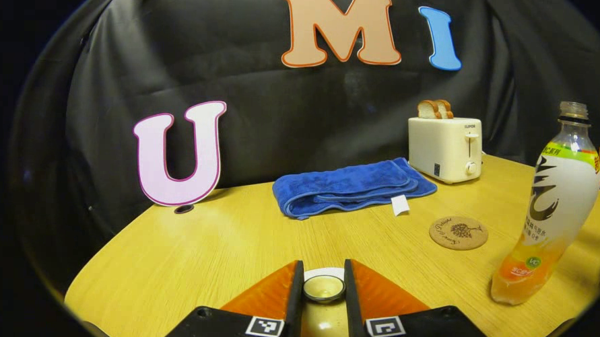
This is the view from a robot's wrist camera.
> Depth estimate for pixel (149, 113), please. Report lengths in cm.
48.8 cm.
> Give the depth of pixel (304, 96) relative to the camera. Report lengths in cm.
52.7 cm.
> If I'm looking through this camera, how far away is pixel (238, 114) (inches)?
20.8 in.
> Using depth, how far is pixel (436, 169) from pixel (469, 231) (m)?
0.232 m.
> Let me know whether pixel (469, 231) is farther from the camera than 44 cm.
No.
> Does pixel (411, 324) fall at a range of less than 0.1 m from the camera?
Yes.
